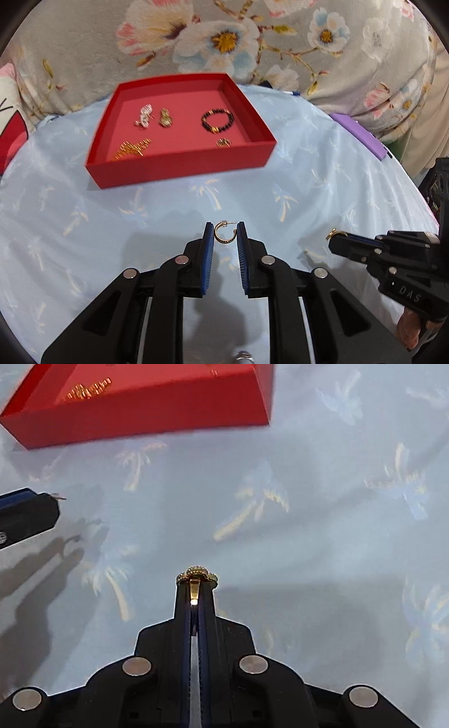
I want to know how far the surface at [206, 364] is from the camera. Tell me briefly. 0.278 m or so.
How far away does the surface at [223, 719] sit from the point where this was shot? Tell me briefly. 0.070 m or so.
Is the surface at [326, 365] or the surface at [396, 682] the nearer one? Tell me briefly. The surface at [396, 682] is nearer the lens.
Is the surface at [439, 424] farther from the camera than the surface at [105, 661], or is it the other way around? Tell me briefly. The surface at [439, 424] is more distant.
Please tell me the depth of the surface at [432, 581] as seen from the camera. Tell me briefly. It's 0.149 m away.
